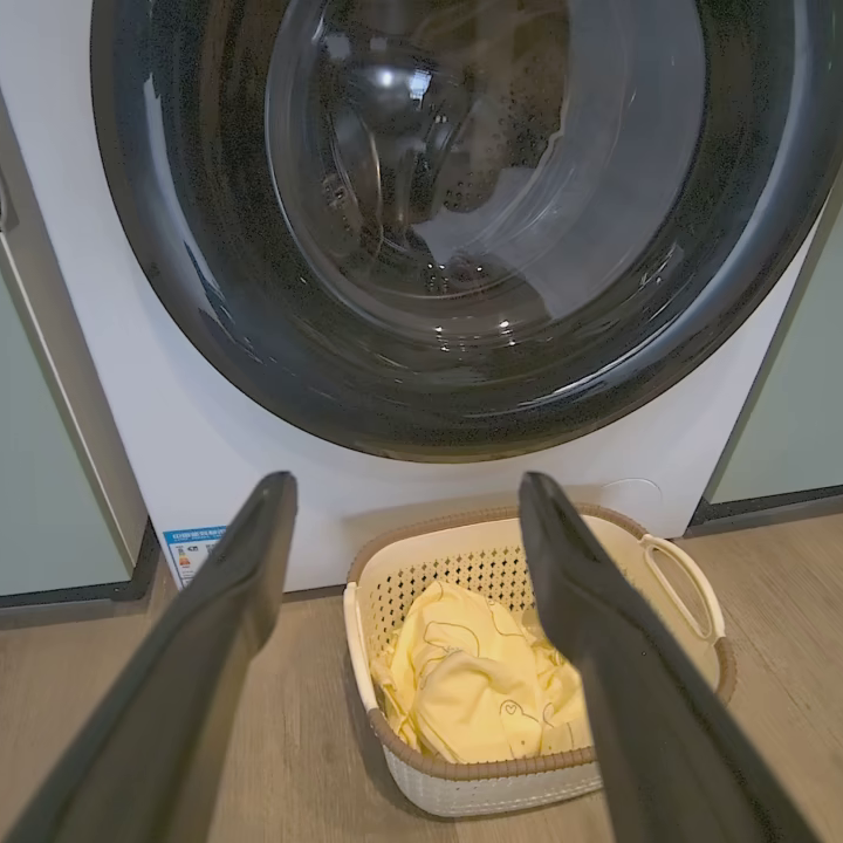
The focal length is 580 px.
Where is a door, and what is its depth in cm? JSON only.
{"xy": [227, 294], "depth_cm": 39.1}
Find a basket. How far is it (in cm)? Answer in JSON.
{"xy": [485, 790], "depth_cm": 41.6}
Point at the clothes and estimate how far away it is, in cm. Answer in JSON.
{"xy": [473, 685], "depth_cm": 46.6}
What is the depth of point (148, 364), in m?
0.44
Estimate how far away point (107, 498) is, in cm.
53.2
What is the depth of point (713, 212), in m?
0.41
